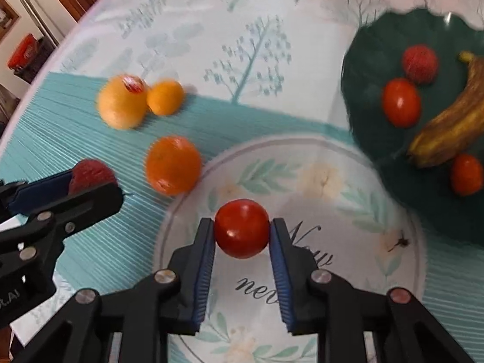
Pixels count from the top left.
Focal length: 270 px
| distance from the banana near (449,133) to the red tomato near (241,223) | 15 centimeters. |
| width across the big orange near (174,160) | 4 centimeters. |
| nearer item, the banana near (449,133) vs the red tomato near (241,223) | The red tomato. |
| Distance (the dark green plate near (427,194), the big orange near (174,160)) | 18 centimeters. |
